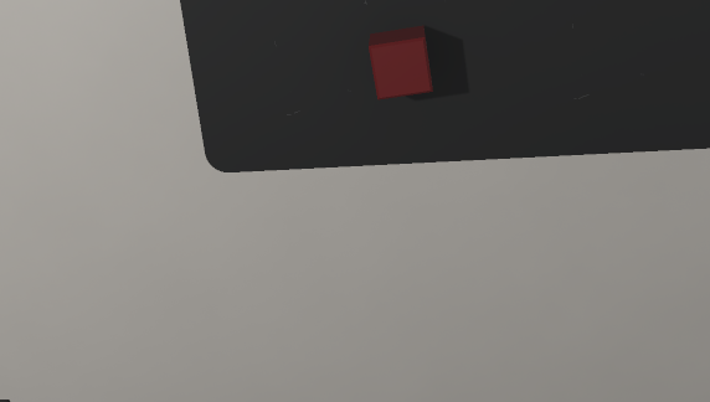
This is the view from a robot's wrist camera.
Operator: Estimate depth: the block seen at (400, 62). In centimeters, please. Round it.
Robot: approx. 39 centimetres
Operator: How far does the camera sit from pixel (42, 295) in centimeters? Round it.
Robot: approx. 49 centimetres
Operator: What's the distance to pixel (99, 80) from the camera position in centimeters? Round it.
Robot: approx. 43 centimetres
Operator: What's the camera's distance to pixel (36, 230) in centimeters? Round it.
Robot: approx. 47 centimetres
Operator: Range to pixel (57, 92) in centimeters? Round it.
Robot: approx. 43 centimetres
Operator: How far is pixel (45, 364) from me, looking through this camera in centimeters? Round it.
Robot: approx. 51 centimetres
Operator: How far apart are pixel (682, 359) and the block seen at (400, 62) in real space, point to point in centimeters? Round it.
Robot: approx. 26 centimetres
